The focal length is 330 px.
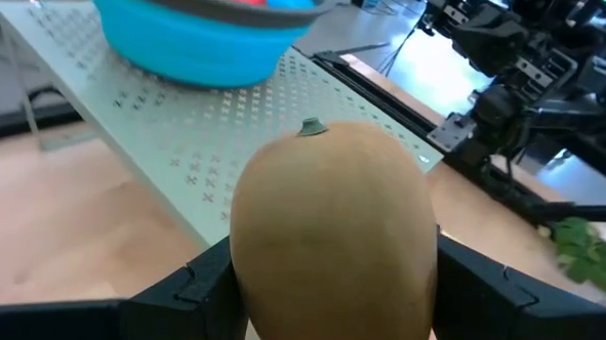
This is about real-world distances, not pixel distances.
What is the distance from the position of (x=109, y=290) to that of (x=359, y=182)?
288mm

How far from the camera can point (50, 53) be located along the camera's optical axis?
236 mm

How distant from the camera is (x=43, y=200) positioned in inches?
12.44

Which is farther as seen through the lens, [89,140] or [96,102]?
[89,140]

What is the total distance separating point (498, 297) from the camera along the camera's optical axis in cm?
6.3

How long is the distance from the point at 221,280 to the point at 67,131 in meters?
0.414

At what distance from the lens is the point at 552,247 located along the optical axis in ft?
1.701

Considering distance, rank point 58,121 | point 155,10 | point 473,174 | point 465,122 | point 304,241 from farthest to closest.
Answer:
1. point 465,122
2. point 473,174
3. point 58,121
4. point 155,10
5. point 304,241

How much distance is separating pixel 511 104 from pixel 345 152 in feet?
1.822

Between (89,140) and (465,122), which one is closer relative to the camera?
(89,140)

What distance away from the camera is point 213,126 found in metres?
0.233

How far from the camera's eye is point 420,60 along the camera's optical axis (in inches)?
127.70

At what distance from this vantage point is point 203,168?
201mm

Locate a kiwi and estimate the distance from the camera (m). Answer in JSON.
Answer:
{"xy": [331, 237], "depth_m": 0.068}

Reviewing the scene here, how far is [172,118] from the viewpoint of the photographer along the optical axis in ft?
0.740

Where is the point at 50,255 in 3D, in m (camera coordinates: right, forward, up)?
(-0.218, 0.281, -0.074)

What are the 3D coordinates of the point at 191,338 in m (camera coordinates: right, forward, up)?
(-0.019, 0.055, -0.028)

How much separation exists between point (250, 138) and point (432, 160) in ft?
0.535
